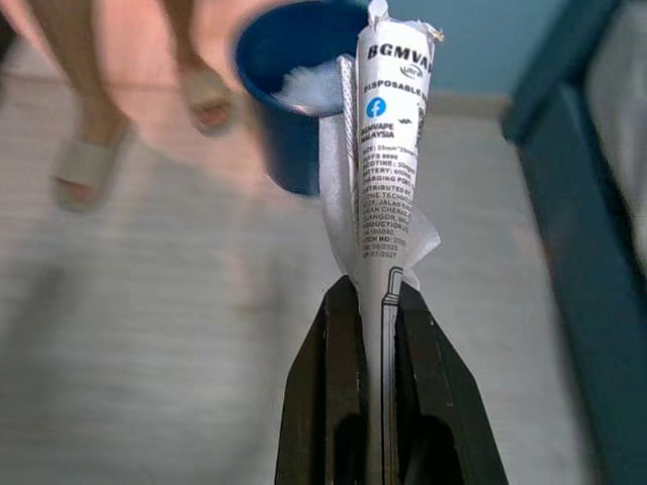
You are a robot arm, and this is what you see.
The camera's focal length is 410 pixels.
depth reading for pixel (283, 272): 825 mm.
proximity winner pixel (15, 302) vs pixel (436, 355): Pixel (436, 355).
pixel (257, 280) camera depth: 817 mm.
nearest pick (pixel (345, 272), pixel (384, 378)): Pixel (384, 378).
